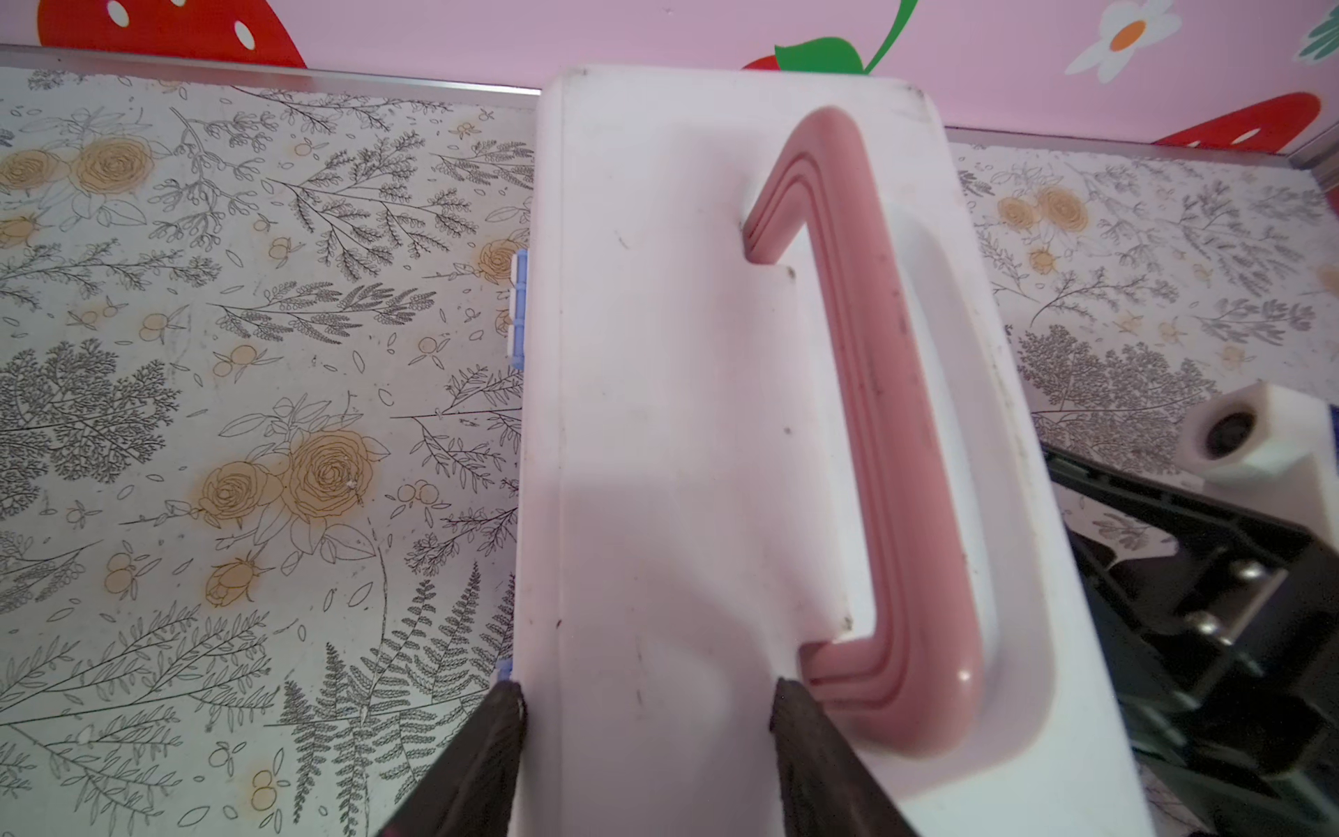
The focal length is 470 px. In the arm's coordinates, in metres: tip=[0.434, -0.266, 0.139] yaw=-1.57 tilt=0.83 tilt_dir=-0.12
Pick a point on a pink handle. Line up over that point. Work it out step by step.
Pink handle: pixel (899, 681)
Where the gripper would land: (646, 709)
Gap right in the image ≈ 0.036 m
Gap up in the image ≈ 0.007 m
Image right, in the arm's axes = (cos(yaw), sin(yaw)) = (cos(-1.57), sin(-1.57)) = (0.001, -1.000)
Image up, in the arm's axes = (-sin(yaw), cos(yaw)) = (1.000, 0.001)
Move = gap right × image right + gap up × image up = 0.036 × (0.001, -1.000) + 0.007 × (1.000, 0.001) = (0.007, -0.036) m
Goal = tip + move = (0.434, -0.266) + (0.007, -0.036) = (0.441, -0.302) m
Distance to move = √(0.007² + (-0.036)²) = 0.037 m
Already lined up (within 0.02 m)? 0.037 ≥ 0.02, so no
